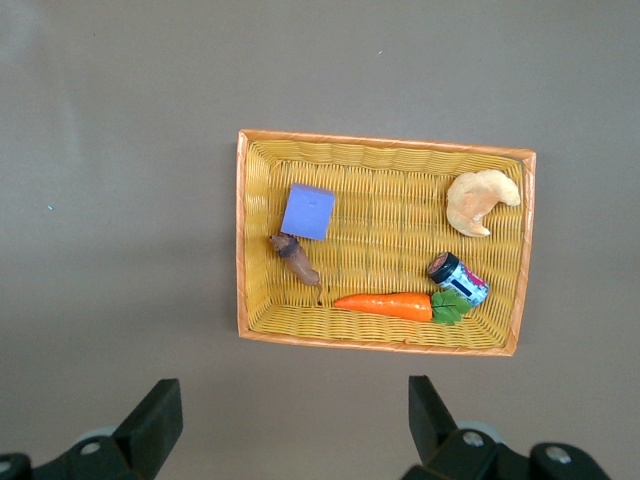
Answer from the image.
Which direction and how far sideways to align the fingertips with the tan bread-like toy at (474, 194) (m)? Leave out the unit. Positive means right.
0.217

What vertical jog, in the gripper frame, puts the fingertips in line with the basket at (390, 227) (m)? Leave out the unit. Use signs: + is down.
-0.033

Does the end effector need a leftward or rightward shift to align with the basket?
right

Wrist camera view: which way, up or down, to aim the gripper at the tan bread-like toy at (474, 194)?
up

How far should I advance the hand so its fingertips are level with the basket (m)? Leave out the unit.
0.414

What is the projected distance from the fingertips to the tan bread-like toy at (474, 194) along the approach direction (m)? Leave out the unit.
0.360

